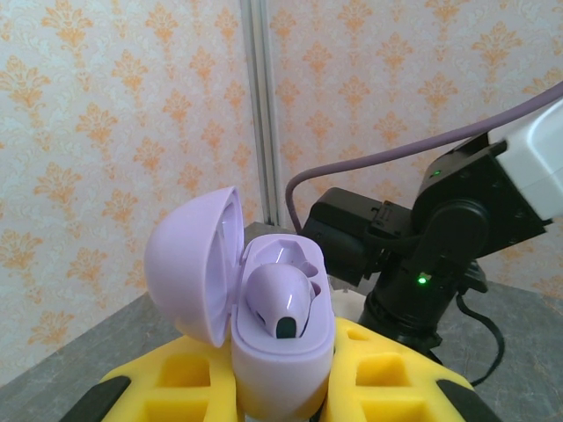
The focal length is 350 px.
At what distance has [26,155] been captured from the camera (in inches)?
16.20

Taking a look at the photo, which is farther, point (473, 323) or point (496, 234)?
point (473, 323)

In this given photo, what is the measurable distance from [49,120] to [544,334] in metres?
0.683

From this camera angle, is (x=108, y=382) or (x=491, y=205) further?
(x=491, y=205)

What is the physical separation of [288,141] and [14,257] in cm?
51.5

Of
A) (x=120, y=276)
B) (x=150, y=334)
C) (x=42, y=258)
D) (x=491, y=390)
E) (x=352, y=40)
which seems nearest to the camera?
(x=491, y=390)

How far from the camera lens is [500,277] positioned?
1.957 feet

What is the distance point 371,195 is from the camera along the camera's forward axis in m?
0.680

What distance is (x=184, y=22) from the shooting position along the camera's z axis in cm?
55.3

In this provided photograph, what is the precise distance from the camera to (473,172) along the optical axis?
0.199 metres

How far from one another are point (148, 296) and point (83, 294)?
0.345 ft

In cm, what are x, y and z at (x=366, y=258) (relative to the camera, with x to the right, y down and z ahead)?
(6.9, 3.6, 26.6)

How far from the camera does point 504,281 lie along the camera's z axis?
0.596 meters

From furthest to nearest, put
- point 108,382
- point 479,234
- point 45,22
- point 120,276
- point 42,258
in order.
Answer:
point 120,276, point 42,258, point 45,22, point 479,234, point 108,382

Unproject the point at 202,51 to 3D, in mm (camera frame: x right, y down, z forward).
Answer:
(-129, -278, 595)

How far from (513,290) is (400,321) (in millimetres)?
370

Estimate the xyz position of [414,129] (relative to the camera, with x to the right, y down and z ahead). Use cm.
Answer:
(23.3, -13.9, 58.4)

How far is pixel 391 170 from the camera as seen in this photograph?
0.637m

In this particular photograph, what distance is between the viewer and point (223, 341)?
7.3cm

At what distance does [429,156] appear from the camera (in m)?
0.588

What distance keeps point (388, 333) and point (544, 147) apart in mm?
166

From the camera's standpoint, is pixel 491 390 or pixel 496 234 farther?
pixel 491 390

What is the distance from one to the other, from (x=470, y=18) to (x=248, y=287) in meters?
0.577
